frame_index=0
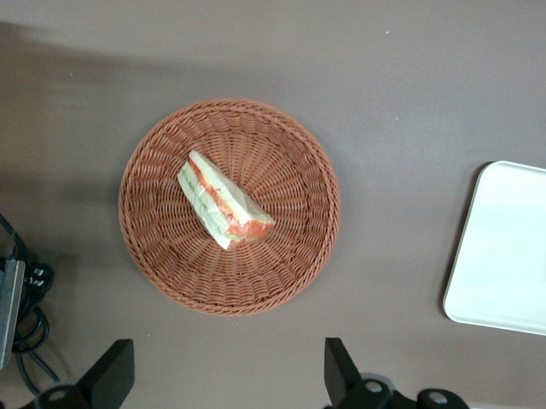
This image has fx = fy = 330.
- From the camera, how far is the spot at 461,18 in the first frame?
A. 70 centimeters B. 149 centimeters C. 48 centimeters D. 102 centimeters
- C. 48 centimeters
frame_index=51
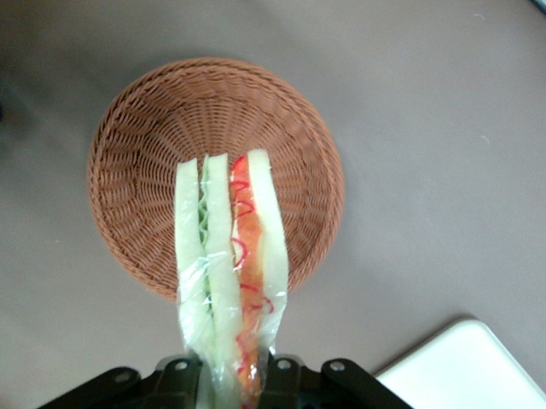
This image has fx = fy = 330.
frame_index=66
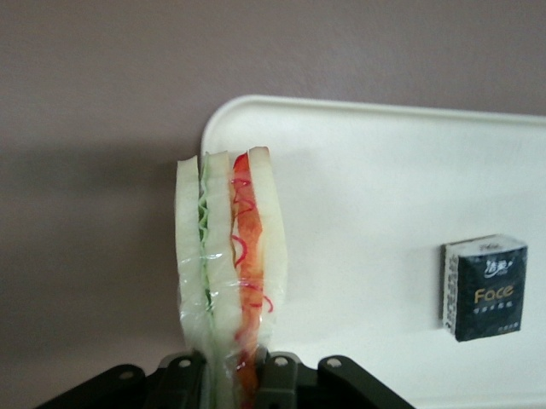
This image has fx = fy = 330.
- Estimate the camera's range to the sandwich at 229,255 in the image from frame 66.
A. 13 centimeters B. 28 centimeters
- A. 13 centimeters
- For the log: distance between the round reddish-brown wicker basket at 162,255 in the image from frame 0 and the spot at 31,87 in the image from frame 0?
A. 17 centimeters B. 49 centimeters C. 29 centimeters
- C. 29 centimeters
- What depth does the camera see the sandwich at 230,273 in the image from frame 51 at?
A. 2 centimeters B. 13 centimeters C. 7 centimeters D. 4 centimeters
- B. 13 centimeters
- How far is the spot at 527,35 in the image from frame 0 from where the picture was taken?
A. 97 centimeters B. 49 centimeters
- B. 49 centimeters
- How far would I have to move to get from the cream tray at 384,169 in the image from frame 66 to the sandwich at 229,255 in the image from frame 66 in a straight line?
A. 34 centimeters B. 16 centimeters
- B. 16 centimeters
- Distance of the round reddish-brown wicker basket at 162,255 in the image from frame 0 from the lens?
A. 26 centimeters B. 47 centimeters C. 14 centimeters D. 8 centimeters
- B. 47 centimeters
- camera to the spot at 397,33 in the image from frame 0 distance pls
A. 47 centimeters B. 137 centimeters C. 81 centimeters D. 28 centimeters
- A. 47 centimeters
